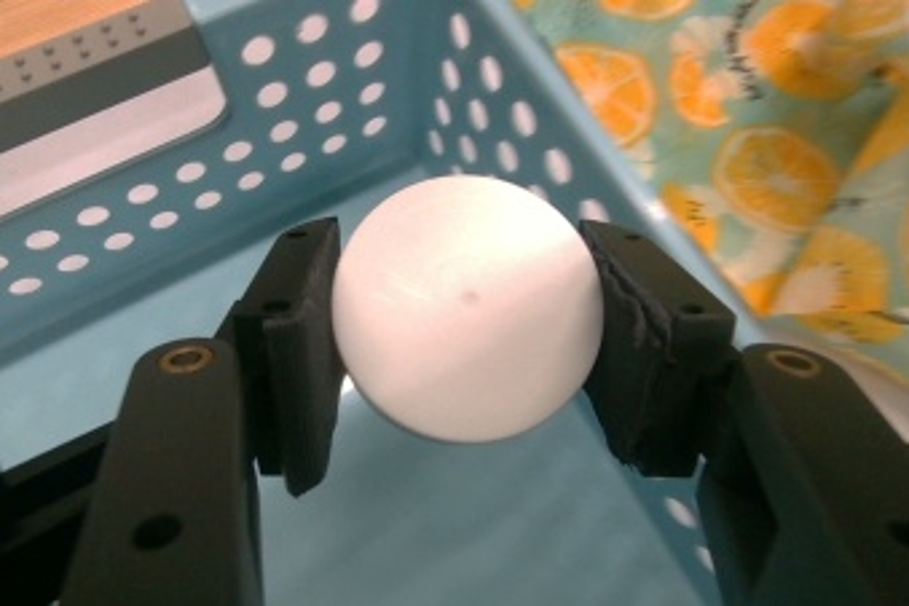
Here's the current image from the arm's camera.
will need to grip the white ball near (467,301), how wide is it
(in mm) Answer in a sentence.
The true width of the white ball near (467,301) is 39 millimeters.

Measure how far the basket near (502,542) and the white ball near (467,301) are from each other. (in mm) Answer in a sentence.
The straight-line distance between the basket near (502,542) and the white ball near (467,301) is 120 millimeters.

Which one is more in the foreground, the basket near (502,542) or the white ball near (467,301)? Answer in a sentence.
Weighing the basket near (502,542) against the white ball near (467,301) for camera distance, the nearer is the white ball.

